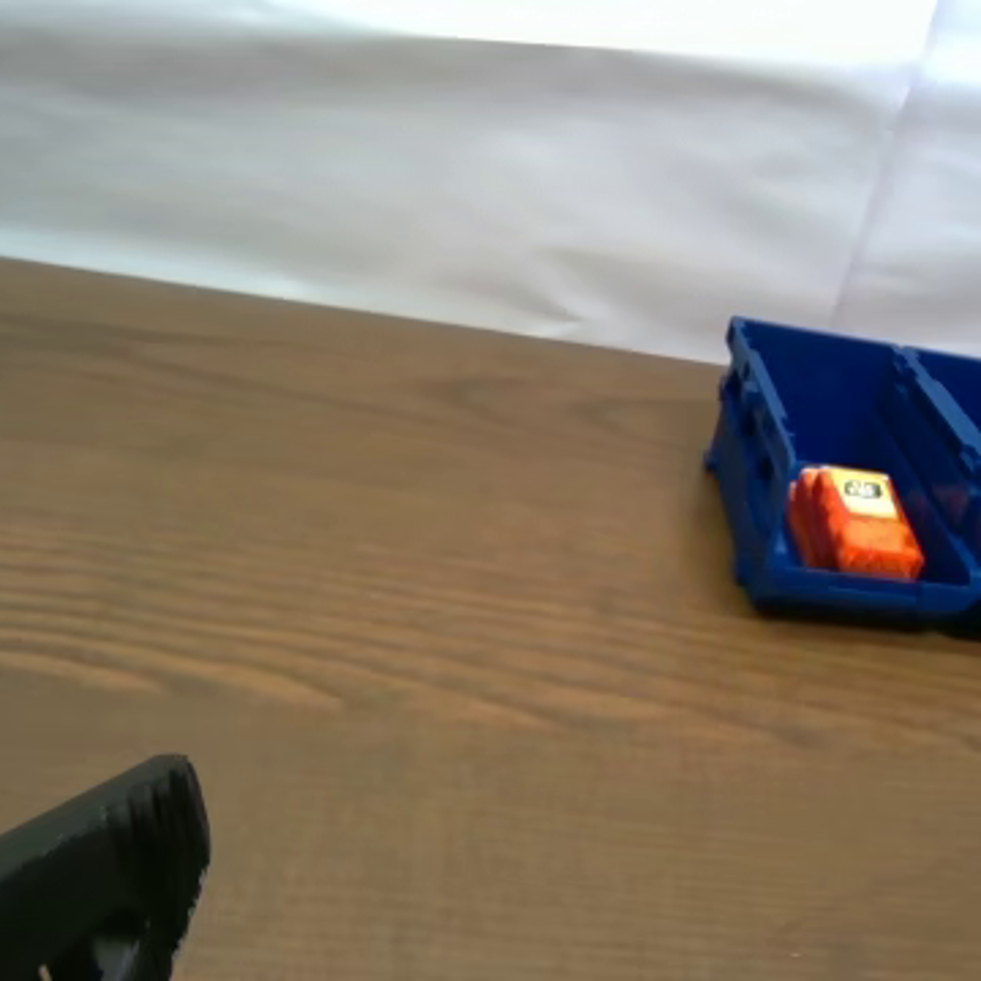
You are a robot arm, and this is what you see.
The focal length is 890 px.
Prompt: For the orange candy near (846,519), what's the left/right correction for the gripper? [mm]
Response: 85 mm to the right

Prompt: how far ahead along the gripper direction is the orange candy near (846,519)
[mm]
Response: 282 mm

